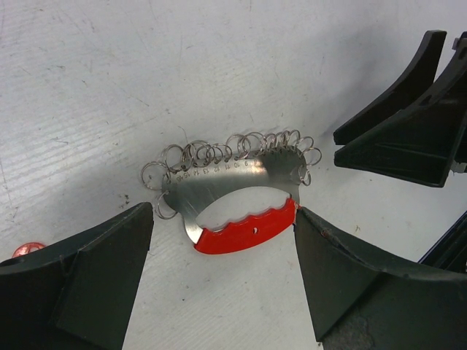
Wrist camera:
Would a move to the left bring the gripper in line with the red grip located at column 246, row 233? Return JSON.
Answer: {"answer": false}
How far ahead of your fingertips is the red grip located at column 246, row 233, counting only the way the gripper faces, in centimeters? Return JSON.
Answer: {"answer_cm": 5.0}
